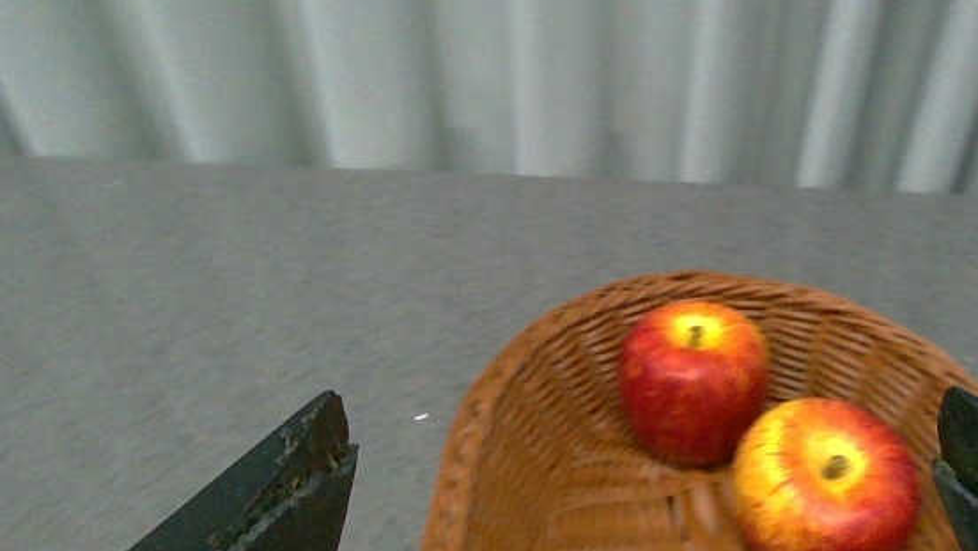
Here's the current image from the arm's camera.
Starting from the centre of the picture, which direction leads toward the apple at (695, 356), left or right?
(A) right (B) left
(A) right
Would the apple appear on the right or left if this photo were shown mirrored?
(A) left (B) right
(A) left
